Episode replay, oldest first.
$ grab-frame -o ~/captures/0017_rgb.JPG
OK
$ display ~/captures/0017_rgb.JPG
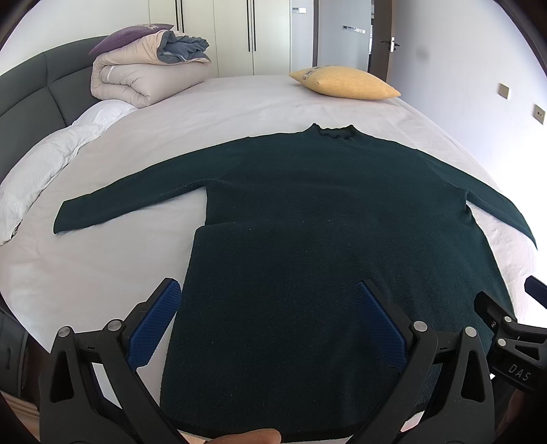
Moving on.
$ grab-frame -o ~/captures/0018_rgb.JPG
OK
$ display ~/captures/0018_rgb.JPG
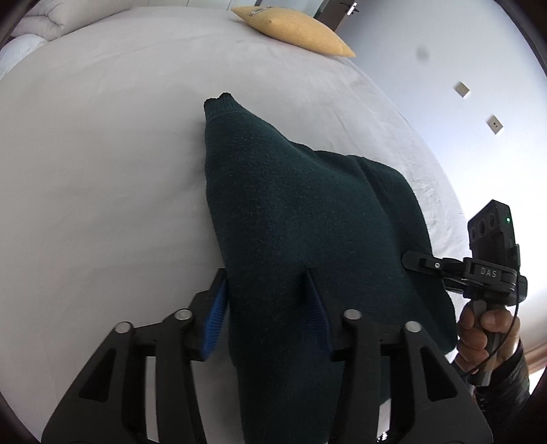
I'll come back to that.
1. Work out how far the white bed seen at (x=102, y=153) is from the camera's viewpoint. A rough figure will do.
~15cm
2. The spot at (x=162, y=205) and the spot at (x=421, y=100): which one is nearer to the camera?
the spot at (x=162, y=205)
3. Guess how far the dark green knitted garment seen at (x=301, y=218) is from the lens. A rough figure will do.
~13cm
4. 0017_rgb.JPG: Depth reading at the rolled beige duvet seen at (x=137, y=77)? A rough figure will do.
~77cm
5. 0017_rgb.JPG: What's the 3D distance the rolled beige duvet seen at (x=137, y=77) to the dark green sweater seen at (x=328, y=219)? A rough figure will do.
~119cm
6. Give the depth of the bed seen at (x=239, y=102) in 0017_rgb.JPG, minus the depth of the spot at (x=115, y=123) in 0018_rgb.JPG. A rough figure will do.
60cm
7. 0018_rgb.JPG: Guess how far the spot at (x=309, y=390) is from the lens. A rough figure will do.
~9cm
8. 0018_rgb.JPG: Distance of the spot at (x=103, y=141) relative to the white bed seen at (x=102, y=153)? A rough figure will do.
~2cm
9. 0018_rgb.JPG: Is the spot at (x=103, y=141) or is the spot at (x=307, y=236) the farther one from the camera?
the spot at (x=103, y=141)
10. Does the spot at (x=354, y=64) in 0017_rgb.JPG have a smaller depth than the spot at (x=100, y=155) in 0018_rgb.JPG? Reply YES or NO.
NO
